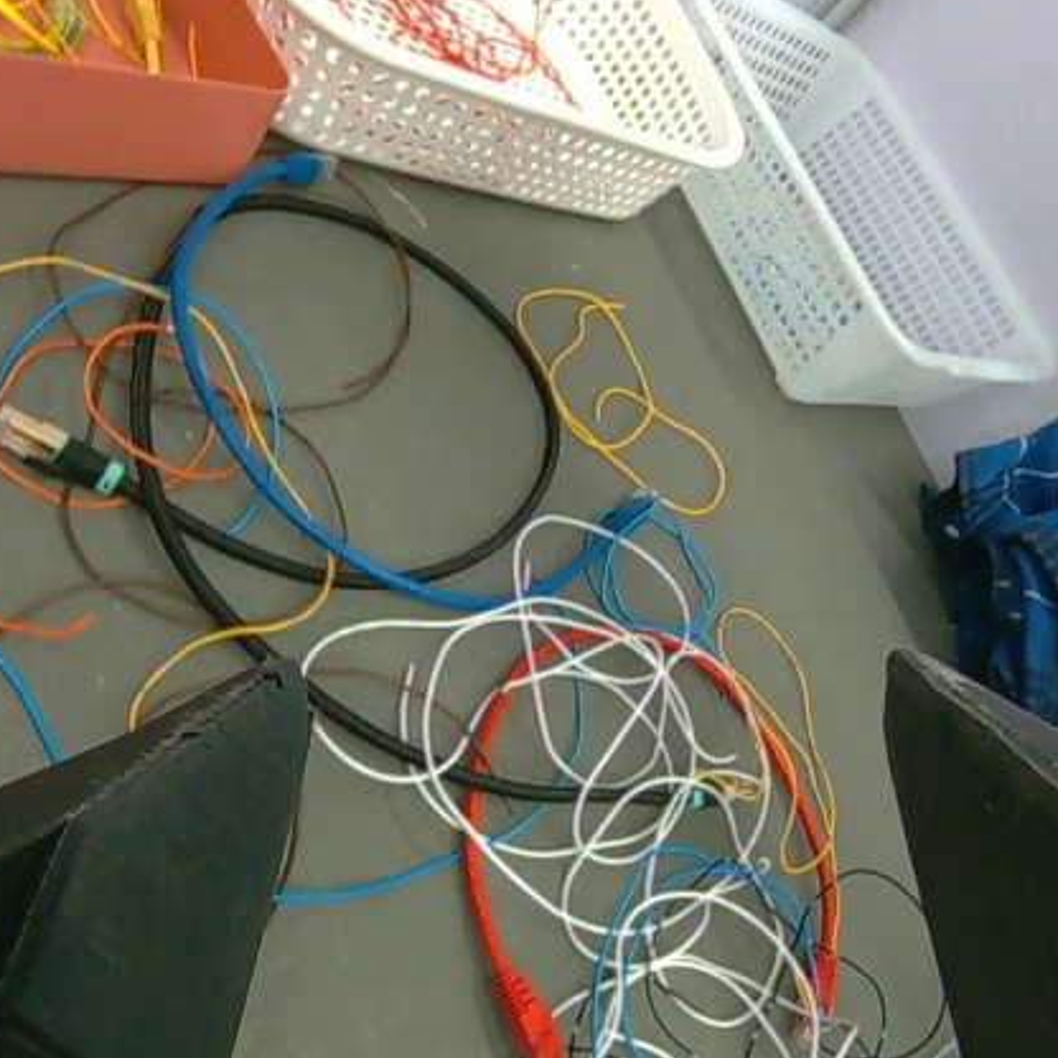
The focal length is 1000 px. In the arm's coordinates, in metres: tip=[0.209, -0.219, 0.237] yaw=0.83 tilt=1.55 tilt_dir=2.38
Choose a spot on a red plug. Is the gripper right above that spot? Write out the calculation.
Red plug: at (530, 1018)
Where the gripper would land: (140, 987)
Error right in the image ≈ 0.128 m
Error up in the image ≈ 0.008 m (measured in the arm's xy plane; from this camera angle, the point appears below the landing spot)
Image right, in the arm's axes = (cos(yaw), sin(yaw)) = (cos(0.83), sin(0.83)) = (0.675, 0.738)
Image up, in the arm's axes = (-sin(yaw), cos(yaw)) = (-0.738, 0.675)
Move = error right * image right + error up * image up = 0.128 * (0.675, 0.738) + 0.008 * (-0.738, 0.675) = (0.080, 0.100) m
New position = tip + move = (0.209, -0.219) + (0.080, 0.100) = (0.289, -0.119) m
Length of the move = sqrt(0.080^2 + 0.100^2) = 0.128 m
Lined up (within 0.02 m)? 0.128 >= 0.02, so no
